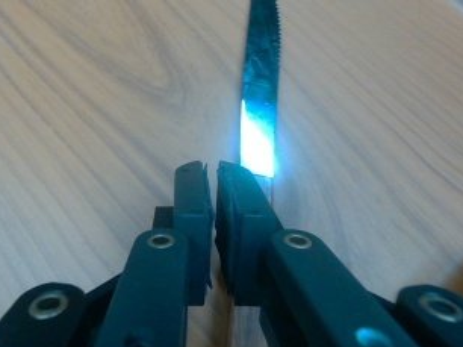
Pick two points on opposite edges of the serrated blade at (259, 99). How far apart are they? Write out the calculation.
Physical size ≈ 1.4 cm
Edge pixels: (243, 99), (276, 100)
Size in the image = √((276 − 243)² + (100 − 99)²) = 33 px
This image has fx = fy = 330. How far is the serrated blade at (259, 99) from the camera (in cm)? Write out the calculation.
Distance from the camera = focal length × physical size / size in the image = 330 × 1.4 / 33 = 14.0 cm
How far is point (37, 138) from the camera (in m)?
0.131
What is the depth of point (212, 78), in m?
0.141
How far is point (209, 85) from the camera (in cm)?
14.0
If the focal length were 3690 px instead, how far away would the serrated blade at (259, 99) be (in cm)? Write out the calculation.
Distance from the camera = focal length × physical size / size in the image = 3690 × 1.4 / 33 = 156.5 cm
